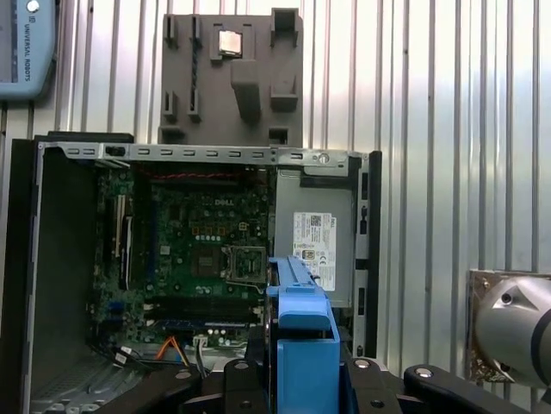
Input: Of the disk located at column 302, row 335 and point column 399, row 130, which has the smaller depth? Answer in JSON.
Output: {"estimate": "disk located at column 302, row 335"}
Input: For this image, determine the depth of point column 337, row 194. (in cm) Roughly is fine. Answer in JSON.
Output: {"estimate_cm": 34}
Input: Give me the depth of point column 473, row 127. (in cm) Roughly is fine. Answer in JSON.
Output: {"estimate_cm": 51}
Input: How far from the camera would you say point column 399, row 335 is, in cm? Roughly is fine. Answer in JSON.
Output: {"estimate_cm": 50}
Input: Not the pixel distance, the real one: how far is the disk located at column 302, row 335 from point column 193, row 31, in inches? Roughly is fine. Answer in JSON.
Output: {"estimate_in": 19}
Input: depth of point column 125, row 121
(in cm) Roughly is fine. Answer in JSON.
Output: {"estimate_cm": 51}
